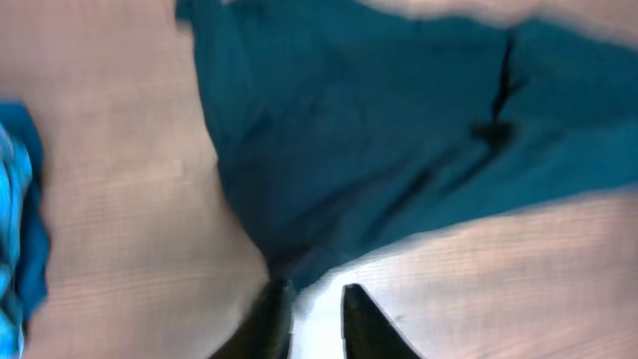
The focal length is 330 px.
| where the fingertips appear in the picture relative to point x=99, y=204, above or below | below |
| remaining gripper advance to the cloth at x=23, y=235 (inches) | 7.9 |
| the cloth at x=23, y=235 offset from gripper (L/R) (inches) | left 12.1 |
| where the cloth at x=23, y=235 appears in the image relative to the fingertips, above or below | above |
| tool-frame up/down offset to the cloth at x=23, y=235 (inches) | down 4.9 |
